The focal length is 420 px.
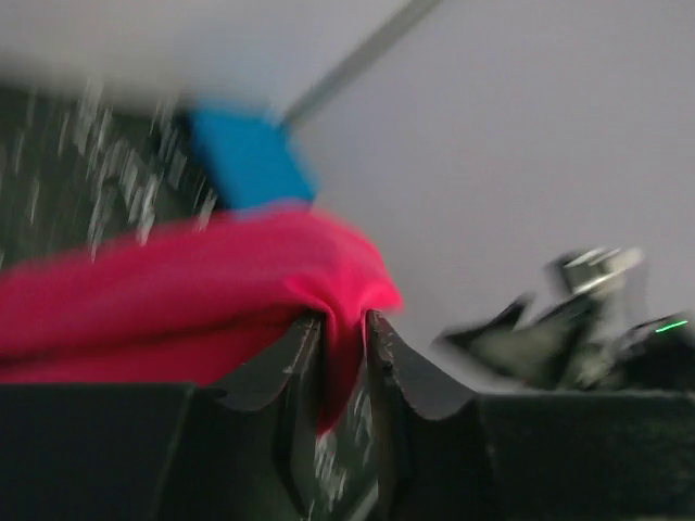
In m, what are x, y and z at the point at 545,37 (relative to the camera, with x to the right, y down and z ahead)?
(0.345, -0.399, 0.736)

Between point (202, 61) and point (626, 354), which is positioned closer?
point (626, 354)

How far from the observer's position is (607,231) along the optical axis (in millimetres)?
724

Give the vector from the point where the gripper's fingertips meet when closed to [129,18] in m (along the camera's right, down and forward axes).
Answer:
(-0.283, -0.339, 0.395)

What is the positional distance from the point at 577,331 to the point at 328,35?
0.67 m

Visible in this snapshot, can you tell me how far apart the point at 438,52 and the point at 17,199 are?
73.0cm

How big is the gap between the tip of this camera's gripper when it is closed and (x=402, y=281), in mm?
763

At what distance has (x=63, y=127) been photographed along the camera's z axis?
1.971 ft

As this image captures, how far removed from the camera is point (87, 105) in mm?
641

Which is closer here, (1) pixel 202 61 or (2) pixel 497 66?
(1) pixel 202 61

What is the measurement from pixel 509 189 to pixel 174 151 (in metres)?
0.61

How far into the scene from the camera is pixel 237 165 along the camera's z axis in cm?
77.8

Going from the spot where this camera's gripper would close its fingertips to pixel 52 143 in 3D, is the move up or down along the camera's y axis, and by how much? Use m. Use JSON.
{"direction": "up", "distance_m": 0.184}

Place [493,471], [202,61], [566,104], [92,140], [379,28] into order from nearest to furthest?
[493,471] → [92,140] → [202,61] → [566,104] → [379,28]

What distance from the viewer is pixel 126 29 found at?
557mm

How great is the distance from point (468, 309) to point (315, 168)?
1.496 feet

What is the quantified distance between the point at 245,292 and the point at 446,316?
78.4cm

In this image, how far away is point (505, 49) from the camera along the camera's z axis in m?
0.77

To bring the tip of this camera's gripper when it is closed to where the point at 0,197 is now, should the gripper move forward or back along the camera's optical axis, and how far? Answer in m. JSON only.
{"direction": "forward", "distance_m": 0.332}

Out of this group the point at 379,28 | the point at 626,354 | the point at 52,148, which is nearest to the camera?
the point at 626,354

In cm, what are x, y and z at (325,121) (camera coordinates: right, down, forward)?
(-5.3, -31.8, 93.7)

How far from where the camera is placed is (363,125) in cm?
90.0

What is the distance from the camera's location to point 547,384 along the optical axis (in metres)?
0.37

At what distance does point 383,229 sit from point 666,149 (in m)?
0.51

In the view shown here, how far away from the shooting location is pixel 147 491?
0.097ft

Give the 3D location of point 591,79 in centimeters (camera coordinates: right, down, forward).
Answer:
(41.2, -31.5, 71.3)

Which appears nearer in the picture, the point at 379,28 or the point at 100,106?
the point at 100,106
